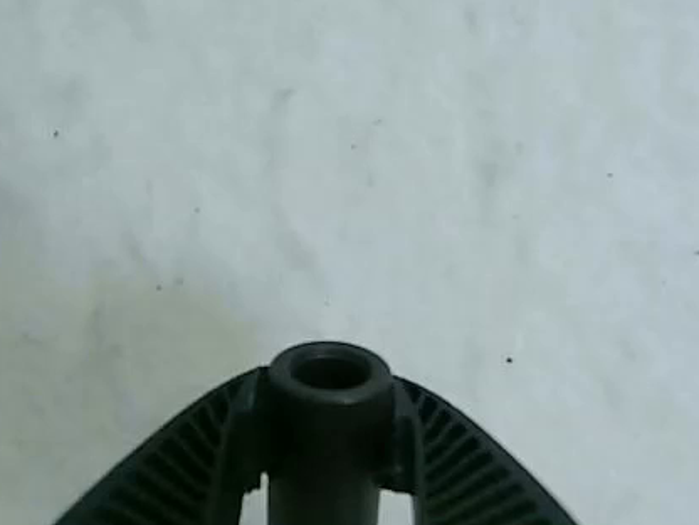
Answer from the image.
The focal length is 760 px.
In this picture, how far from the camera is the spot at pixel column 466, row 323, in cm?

16.4 centimeters.

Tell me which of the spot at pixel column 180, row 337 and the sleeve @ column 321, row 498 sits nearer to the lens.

The sleeve @ column 321, row 498.

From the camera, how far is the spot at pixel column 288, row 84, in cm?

16.7 centimeters.

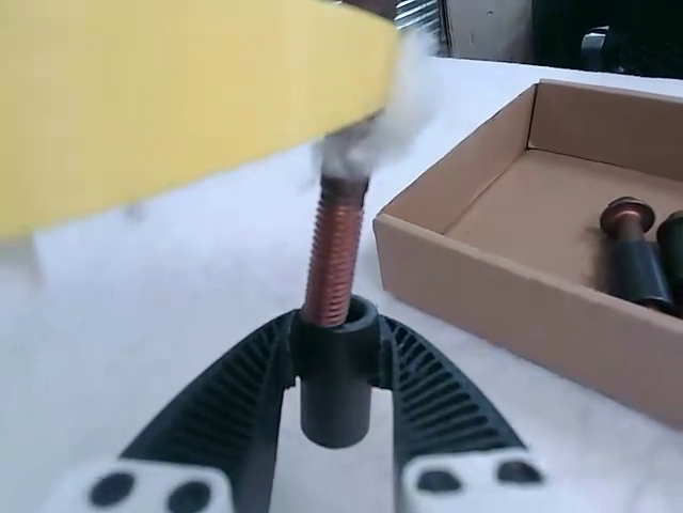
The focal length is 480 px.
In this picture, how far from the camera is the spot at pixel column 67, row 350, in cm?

21.5 centimeters.

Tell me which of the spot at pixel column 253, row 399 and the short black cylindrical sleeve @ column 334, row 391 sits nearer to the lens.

The spot at pixel column 253, row 399.

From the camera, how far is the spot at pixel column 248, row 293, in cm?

23.0 centimeters.

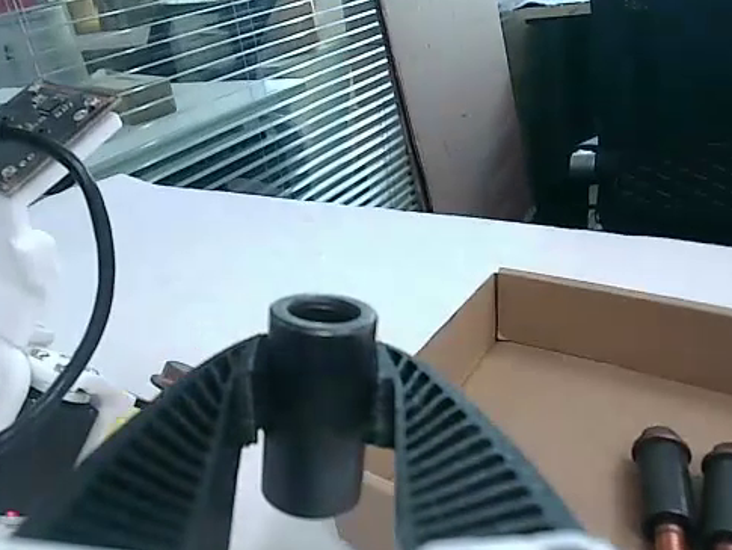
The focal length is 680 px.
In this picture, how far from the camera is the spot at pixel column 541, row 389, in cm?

30.9 centimeters.

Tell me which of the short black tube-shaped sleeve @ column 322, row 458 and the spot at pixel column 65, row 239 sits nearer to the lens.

The short black tube-shaped sleeve @ column 322, row 458.

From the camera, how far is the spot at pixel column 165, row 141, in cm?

82.4 centimeters.

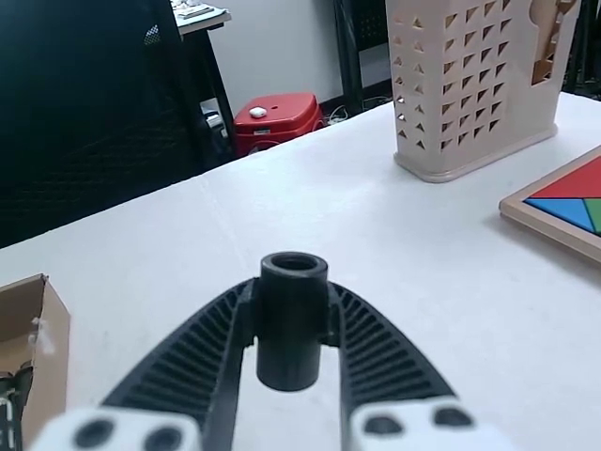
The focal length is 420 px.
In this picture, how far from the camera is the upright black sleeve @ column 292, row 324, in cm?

11.9 centimeters.

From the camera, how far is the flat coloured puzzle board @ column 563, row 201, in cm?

26.1 centimeters.

